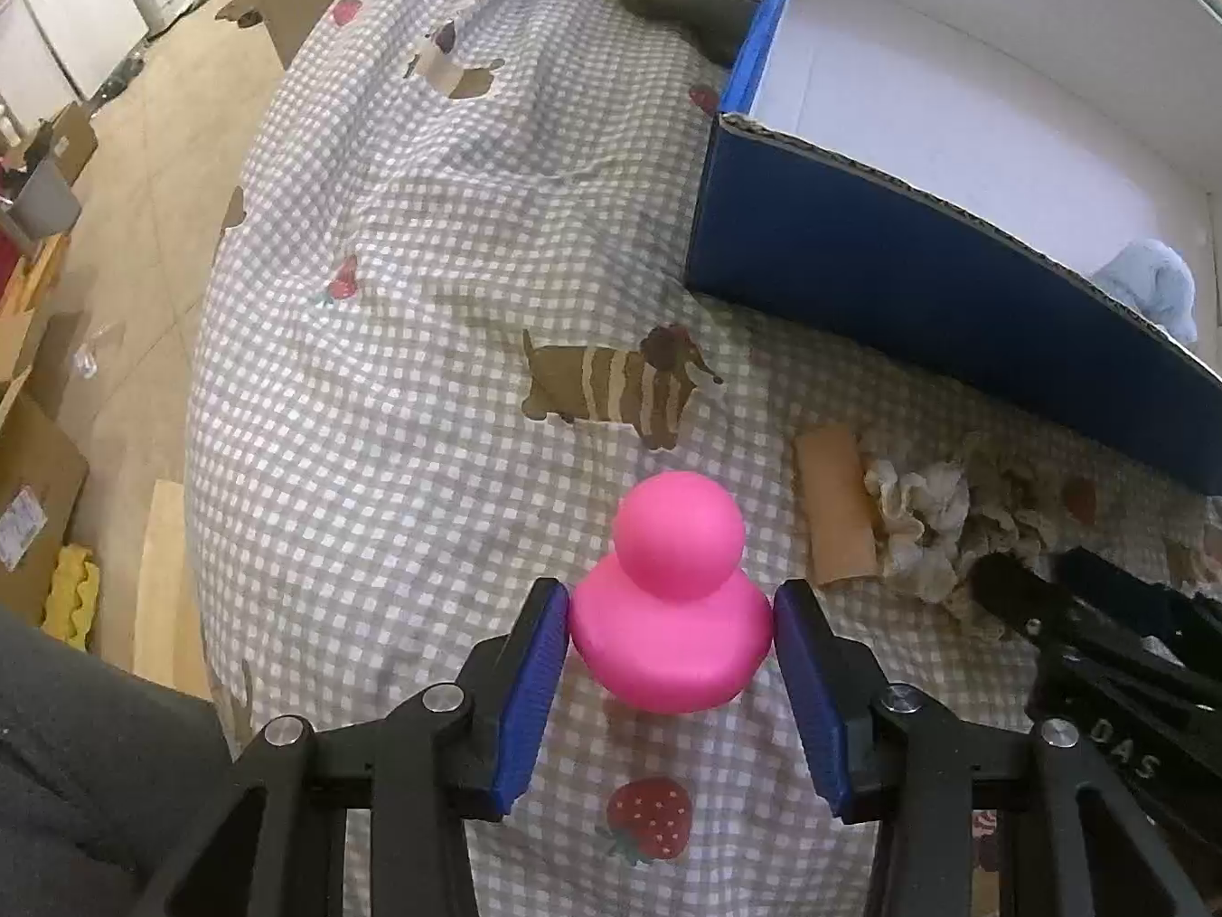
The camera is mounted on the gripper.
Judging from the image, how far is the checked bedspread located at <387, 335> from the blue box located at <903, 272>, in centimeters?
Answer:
17 cm.
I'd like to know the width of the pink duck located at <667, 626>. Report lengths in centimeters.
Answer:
4 cm.
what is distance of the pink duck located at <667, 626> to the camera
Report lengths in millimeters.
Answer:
106 mm.
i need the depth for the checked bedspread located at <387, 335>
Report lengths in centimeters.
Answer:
18 cm.
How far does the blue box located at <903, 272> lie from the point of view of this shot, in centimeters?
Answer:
13 cm.
